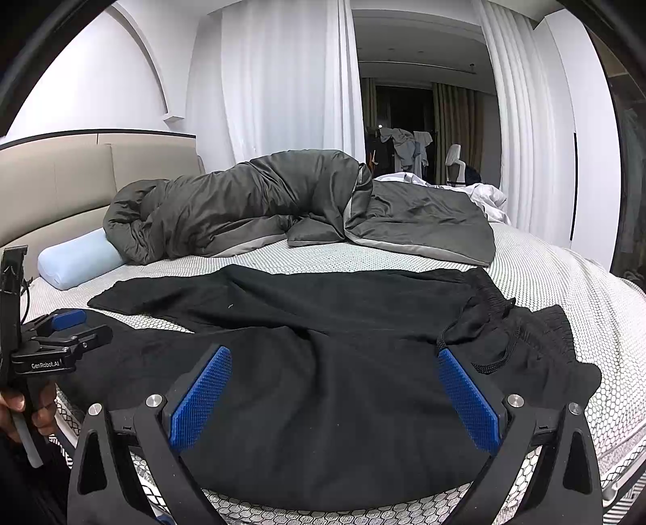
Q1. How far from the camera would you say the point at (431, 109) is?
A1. around 310.1 cm

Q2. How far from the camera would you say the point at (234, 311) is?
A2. around 35.7 cm

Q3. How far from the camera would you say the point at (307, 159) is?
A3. around 88.9 cm

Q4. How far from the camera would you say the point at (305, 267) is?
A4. around 60.1 cm

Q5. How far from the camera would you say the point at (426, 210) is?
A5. around 89.4 cm

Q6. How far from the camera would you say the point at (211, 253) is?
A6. around 77.0 cm

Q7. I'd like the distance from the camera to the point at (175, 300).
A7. around 41.3 cm

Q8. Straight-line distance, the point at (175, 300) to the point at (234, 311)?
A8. around 16.6 cm

